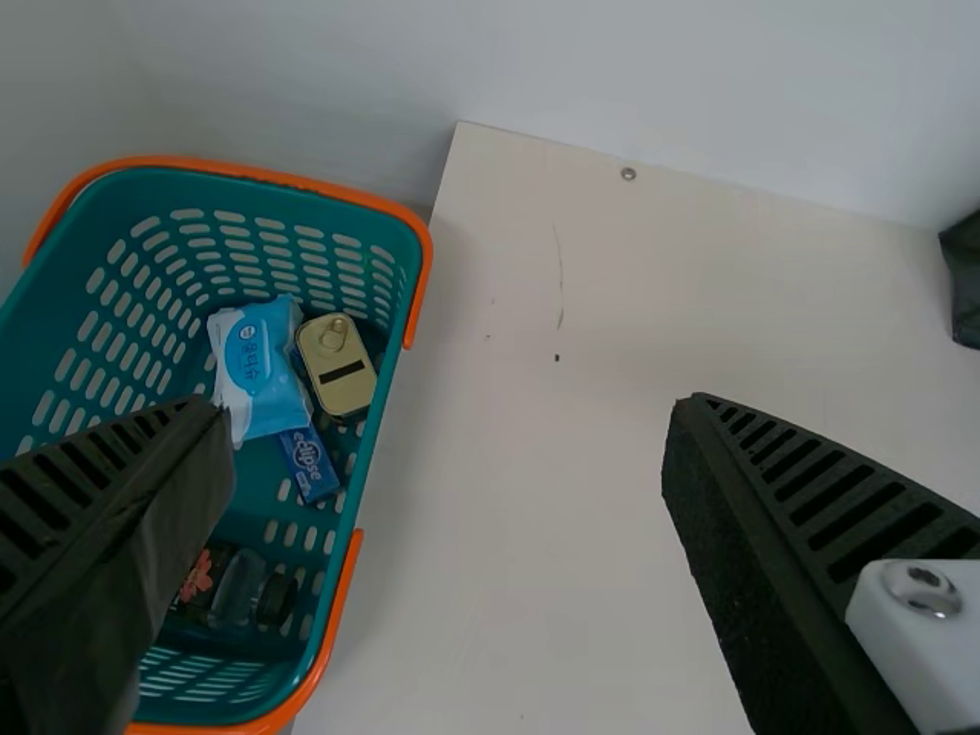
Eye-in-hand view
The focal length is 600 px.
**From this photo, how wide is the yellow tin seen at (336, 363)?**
About 5.6 centimeters.

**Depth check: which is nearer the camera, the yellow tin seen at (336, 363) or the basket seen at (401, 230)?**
The basket.

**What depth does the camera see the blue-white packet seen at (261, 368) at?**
About 53.9 centimeters.

